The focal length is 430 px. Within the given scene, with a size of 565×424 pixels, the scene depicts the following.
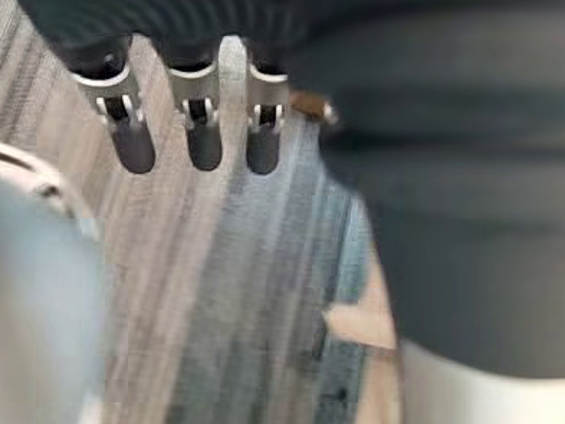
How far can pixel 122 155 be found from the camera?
0.563 feet

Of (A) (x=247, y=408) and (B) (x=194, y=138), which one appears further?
(A) (x=247, y=408)

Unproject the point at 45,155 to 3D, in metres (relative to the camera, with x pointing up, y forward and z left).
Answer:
(0.071, 0.519, 0.300)

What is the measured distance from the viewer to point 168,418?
1.785ft

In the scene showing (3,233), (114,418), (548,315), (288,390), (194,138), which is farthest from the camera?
(288,390)

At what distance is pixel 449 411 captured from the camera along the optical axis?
0.224 ft

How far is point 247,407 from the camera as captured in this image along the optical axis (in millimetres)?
591

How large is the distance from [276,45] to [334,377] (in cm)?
64.2

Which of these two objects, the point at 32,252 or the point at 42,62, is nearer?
the point at 32,252

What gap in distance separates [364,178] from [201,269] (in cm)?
54.7

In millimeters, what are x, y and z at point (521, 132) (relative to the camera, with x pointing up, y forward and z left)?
(9, 54, -27)

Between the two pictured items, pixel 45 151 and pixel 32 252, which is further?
pixel 45 151

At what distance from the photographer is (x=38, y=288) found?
124mm

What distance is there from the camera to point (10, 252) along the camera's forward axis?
0.12 metres

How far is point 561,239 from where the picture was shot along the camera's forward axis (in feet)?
0.19

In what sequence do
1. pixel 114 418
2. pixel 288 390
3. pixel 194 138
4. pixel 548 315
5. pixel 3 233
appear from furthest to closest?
pixel 288 390 → pixel 114 418 → pixel 194 138 → pixel 3 233 → pixel 548 315

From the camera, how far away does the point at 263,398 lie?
1.977ft

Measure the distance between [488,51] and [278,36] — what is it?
0.04 m

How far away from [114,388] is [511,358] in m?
0.55

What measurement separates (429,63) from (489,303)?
0.03m

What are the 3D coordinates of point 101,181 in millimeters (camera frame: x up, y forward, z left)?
(40, 546, 238)

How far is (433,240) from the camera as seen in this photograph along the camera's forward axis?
6.2 cm

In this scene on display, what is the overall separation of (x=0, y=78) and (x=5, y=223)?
1.644ft
